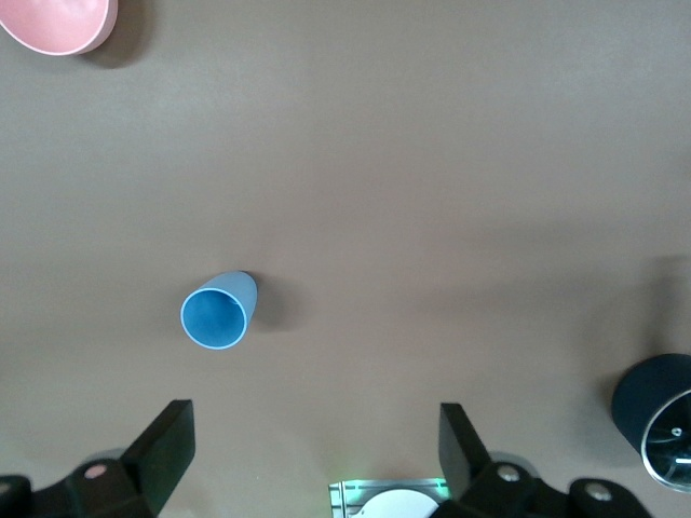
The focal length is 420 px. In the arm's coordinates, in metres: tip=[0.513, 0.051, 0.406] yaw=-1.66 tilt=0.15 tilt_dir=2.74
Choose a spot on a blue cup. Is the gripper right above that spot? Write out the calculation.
Blue cup: pixel (217, 312)
Where the gripper would land: (350, 228)
Gap right in the picture ≈ -0.176 m
Gap up in the picture ≈ -0.106 m
Picture right, in the arm's axes = (cos(yaw), sin(yaw)) = (cos(-1.66), sin(-1.66)) = (-0.089, -0.996)
Picture up, in the arm's axes = (-sin(yaw), cos(yaw)) = (0.996, -0.089)
Move = gap right × picture right + gap up × picture up = -0.176 × (-0.089, -0.996) + (-0.106) × (0.996, -0.089) = (-0.090, 0.185) m
Target = tip + move = (0.513, 0.051) + (-0.090, 0.185) = (0.423, 0.236) m
Length of the move = √((-0.090)² + 0.185²) = 0.206 m
Lined up (within 0.02 m)? 0.206 ≥ 0.02, so no
